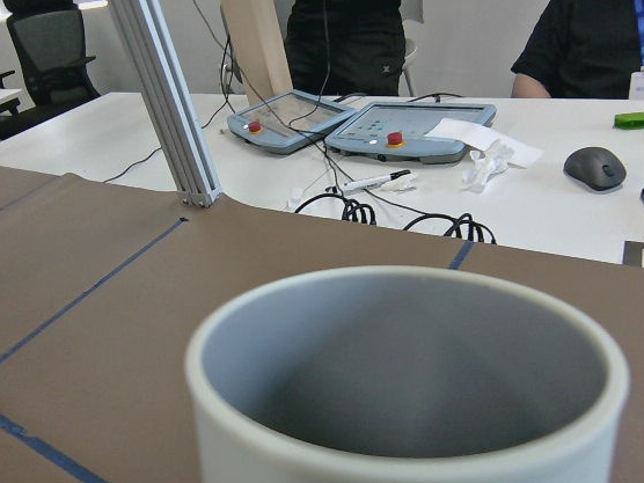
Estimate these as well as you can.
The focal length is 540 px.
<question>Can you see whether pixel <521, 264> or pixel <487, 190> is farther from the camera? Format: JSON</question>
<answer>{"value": "pixel <487, 190>"}</answer>
